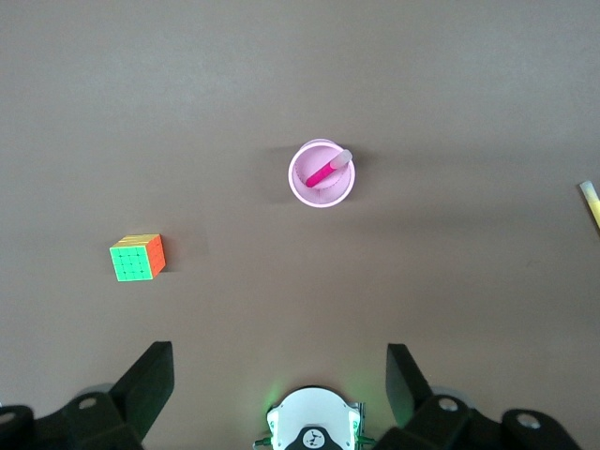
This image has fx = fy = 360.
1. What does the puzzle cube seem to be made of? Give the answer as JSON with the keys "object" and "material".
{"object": "puzzle cube", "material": "plastic"}
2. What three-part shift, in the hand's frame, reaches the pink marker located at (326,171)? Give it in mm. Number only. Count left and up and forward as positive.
(-44, 113, 371)
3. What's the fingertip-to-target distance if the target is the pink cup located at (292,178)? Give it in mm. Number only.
364
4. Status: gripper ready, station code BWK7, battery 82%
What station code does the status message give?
BWK7
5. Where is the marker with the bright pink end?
In the pink cup
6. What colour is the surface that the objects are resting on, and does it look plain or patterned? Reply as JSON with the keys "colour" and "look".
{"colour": "greyish brown", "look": "plain"}
